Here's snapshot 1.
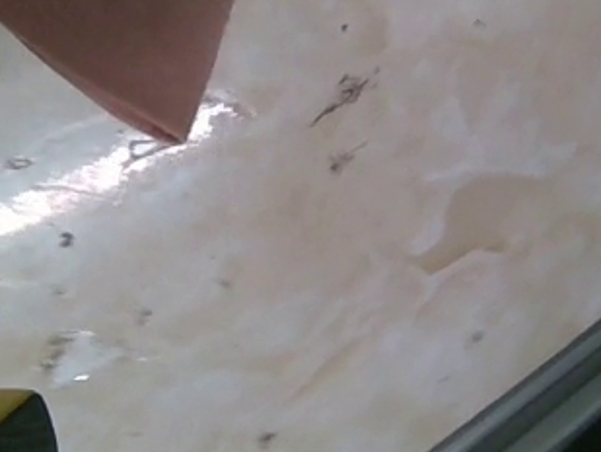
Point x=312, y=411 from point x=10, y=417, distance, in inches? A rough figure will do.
Somewhere around 5 in.

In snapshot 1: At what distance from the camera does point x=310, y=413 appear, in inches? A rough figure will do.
About 8 in from the camera.

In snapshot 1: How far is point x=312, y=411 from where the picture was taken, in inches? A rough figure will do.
8 in.

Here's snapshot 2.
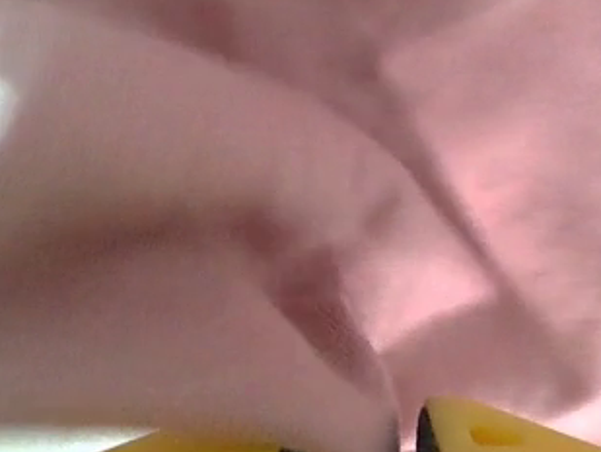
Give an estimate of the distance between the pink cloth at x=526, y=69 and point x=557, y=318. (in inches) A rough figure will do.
The distance is about 2 in.

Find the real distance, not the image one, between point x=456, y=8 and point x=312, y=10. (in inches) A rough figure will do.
Somewhere around 1 in.

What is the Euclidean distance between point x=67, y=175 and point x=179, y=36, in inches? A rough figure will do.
They're about 1 in apart.

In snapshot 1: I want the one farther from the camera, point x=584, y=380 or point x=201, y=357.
It would be point x=584, y=380.

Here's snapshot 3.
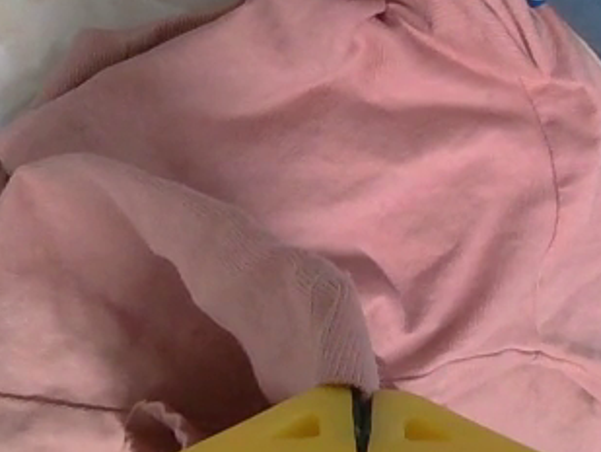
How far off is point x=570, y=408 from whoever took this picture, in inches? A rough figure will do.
It's roughly 14 in from the lens.

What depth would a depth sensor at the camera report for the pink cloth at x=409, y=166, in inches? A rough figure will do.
That's 11 in.

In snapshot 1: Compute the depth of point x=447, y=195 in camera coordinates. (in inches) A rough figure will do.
About 8 in from the camera.

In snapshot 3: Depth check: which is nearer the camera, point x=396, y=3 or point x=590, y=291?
Going with point x=396, y=3.

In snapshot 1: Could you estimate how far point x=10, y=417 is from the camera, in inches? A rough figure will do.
Roughly 4 in from the viewpoint.

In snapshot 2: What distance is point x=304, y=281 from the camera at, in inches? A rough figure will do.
Maybe 5 in.

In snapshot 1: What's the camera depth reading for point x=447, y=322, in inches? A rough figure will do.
9 in.

